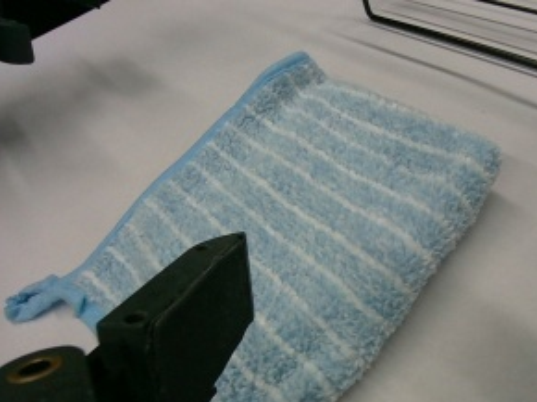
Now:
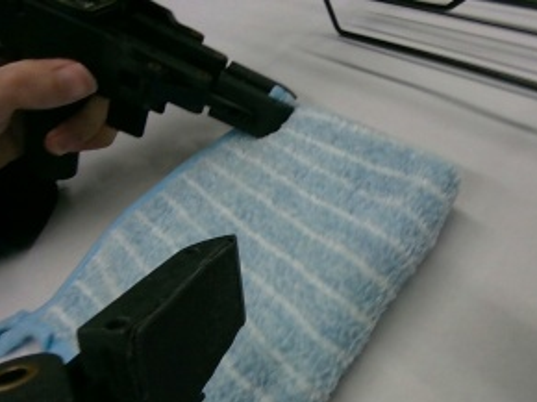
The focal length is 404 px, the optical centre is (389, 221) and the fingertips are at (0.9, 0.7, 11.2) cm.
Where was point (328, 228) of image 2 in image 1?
[369, 202]
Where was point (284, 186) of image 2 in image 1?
[322, 160]
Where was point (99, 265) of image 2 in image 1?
[132, 232]
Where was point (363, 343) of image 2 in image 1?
[404, 315]
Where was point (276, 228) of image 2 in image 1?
[315, 201]
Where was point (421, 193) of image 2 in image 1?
[464, 171]
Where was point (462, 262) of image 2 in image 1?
[499, 239]
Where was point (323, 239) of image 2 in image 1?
[364, 213]
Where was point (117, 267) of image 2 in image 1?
[152, 234]
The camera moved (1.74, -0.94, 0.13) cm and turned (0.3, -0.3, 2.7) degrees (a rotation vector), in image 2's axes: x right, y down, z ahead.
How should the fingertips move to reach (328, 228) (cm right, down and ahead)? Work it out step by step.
Same point in image 1: (369, 202)
Lens distortion: small
Corrected for the turn = (369, 202) rotated by (-0.3, 0.3, -2.7) degrees = (370, 205)
Parallax in x = 370 - 328 = 42 px
Pixels from centre = 370 - 389 = -19 px
Depth = (focal length * move right - pixels from centre * move ahead) / parallax = (404 * 1.74 - (-19) * 0.13) / 42 = (702.96 - (-2.47)) / 42 = 705.43 / 42 = 16.8 cm
Right of the camera = (x - centre x) * depth / focal length = (328 - 389) * 16.8 / 404 = -2.5 cm
Down from the camera = (y - centre y) * depth / focal length = (228 - 221) * 16.8 / 404 = 0.3 cm
Offset = (right, down, depth) - fingertips = (-2.5, 0.3, 16.8) - (0.9, 0.7, 11.2) = (-3.4, -0.4, 5.6) cm
Between the fingers? no
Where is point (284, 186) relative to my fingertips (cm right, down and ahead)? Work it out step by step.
Same point in image 1: (322, 160)
Lens distortion: small
Corrected for the turn = (322, 160) rotated by (-0.3, 0.3, -2.7) degrees = (321, 165)
Parallax in x = 321 - 284 = 37 px
Pixels from centre = 321 - 389 = -68 px
Depth = (focal length * move right - pixels from centre * move ahead) / parallax = (404 * 1.74 - (-68) * 0.13) / 37 = (702.96 - (-8.84)) / 37 = 711.8 / 37 = 19.2 cm
Right of the camera = (x - centre x) * depth / focal length = (284 - 389) * 19.2 / 404 = -5.0 cm
Down from the camera = (y - centre y) * depth / focal length = (186 - 221) * 19.2 / 404 = -1.7 cm
Offset = (right, down, depth) - fingertips = (-5.0, -1.7, 19.2) - (0.9, 0.7, 11.2) = (-5.9, -2.4, 8.0) cm
Between the fingers? no
